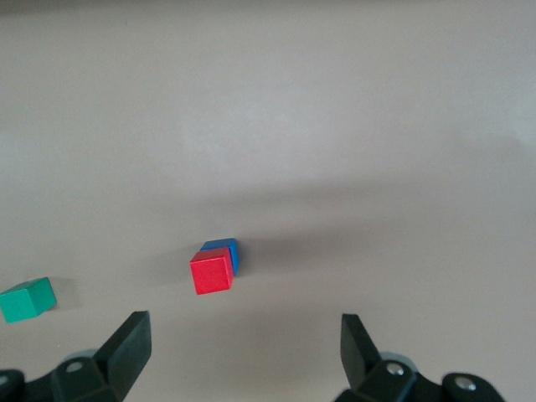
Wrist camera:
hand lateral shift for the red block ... Left by 6.6 centimetres.
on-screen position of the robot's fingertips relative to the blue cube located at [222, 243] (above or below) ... Below.
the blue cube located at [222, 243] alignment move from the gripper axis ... Left by 6.1 centimetres and down by 4.4 centimetres.
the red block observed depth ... 43.7 centimetres.
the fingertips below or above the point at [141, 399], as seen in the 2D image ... Above.
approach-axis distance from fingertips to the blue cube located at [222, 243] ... 34.2 centimetres.
